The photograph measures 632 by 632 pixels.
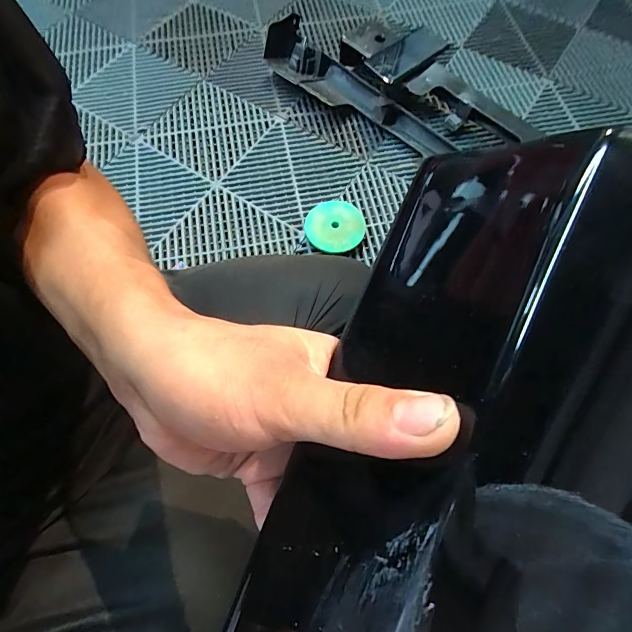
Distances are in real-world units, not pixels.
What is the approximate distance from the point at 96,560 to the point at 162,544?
4.8 cm

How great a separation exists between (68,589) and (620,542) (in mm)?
351

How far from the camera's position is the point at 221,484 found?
35.5cm

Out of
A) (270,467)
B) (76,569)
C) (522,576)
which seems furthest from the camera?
(76,569)

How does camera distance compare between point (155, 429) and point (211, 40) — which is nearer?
point (155, 429)

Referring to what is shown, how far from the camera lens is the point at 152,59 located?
0.820 m

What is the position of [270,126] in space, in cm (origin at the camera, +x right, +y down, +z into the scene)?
(-9.1, -37.7, 73.1)

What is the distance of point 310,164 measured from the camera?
0.686 meters

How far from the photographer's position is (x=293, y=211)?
25.26 inches

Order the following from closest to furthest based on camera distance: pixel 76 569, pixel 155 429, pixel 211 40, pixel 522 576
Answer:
pixel 522 576 → pixel 155 429 → pixel 76 569 → pixel 211 40

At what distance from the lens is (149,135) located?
719mm

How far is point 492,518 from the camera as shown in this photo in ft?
0.330

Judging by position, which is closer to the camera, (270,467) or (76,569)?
(270,467)

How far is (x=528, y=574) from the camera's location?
0.097 m

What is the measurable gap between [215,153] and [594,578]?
2.516 feet

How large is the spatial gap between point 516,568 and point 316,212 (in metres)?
0.592

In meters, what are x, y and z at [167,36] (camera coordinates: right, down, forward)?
(-0.344, -0.647, 0.848)

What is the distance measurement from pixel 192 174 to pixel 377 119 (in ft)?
1.199

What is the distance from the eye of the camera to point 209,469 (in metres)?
0.165

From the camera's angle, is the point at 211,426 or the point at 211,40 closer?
the point at 211,426

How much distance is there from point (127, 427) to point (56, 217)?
0.177 metres

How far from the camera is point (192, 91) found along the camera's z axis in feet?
2.501

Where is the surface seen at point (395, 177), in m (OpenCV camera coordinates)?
(0.145, -0.252, 0.665)
